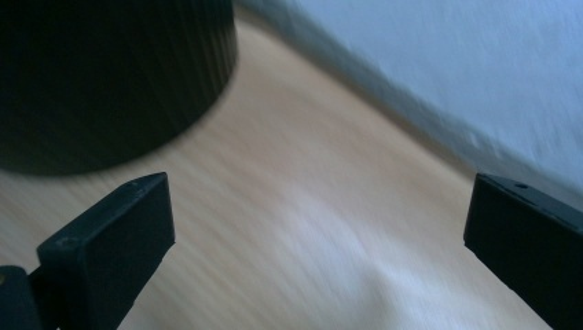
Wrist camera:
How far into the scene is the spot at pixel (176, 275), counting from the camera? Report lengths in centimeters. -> 14.8
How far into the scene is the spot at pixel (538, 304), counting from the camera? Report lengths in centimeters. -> 6.8
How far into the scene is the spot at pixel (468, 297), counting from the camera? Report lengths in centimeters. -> 14.0
